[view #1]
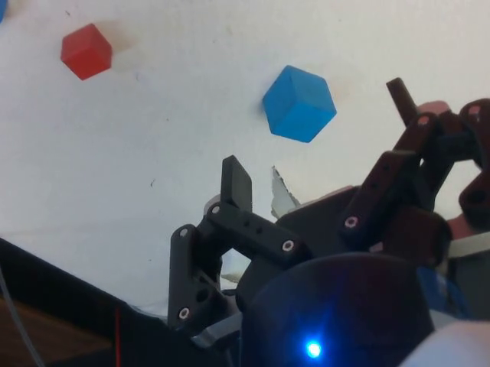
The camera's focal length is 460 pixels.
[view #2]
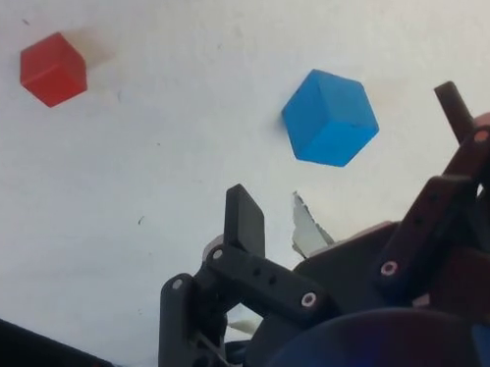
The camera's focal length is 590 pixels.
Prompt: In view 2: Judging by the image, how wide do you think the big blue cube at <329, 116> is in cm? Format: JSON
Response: {"value_cm": 7.8}

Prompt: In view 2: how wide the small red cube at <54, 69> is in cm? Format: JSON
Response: {"value_cm": 4.4}

